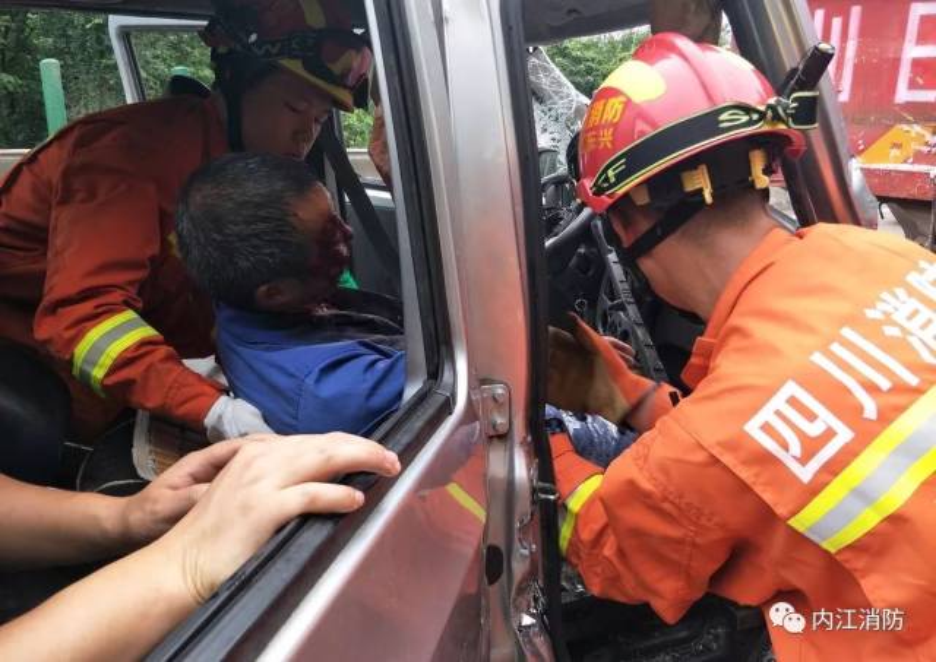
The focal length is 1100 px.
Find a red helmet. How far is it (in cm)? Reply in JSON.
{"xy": [677, 117], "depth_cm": 139.1}
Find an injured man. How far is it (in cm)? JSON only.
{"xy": [303, 303], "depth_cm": 143.4}
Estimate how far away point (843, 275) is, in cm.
131.4
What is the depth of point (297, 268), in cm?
139.8
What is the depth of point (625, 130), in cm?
141.8
